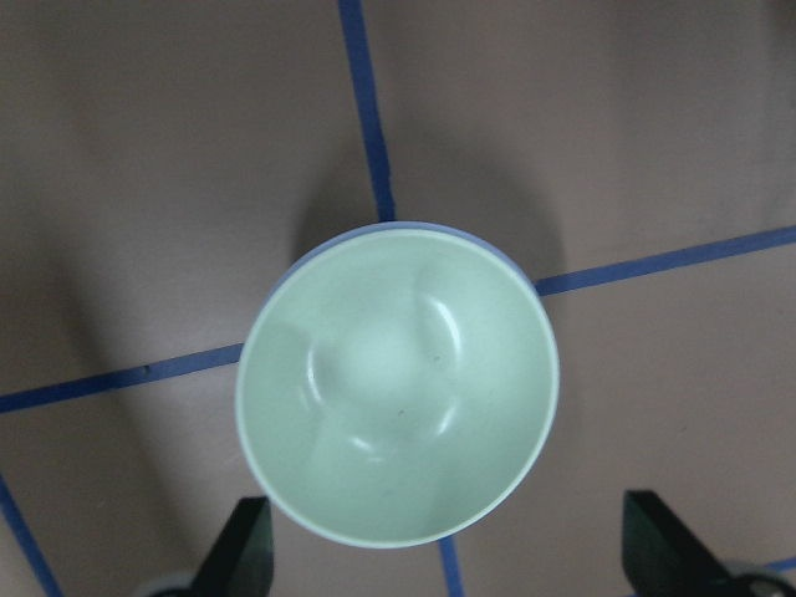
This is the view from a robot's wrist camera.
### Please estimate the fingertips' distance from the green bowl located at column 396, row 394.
about 0.147 m

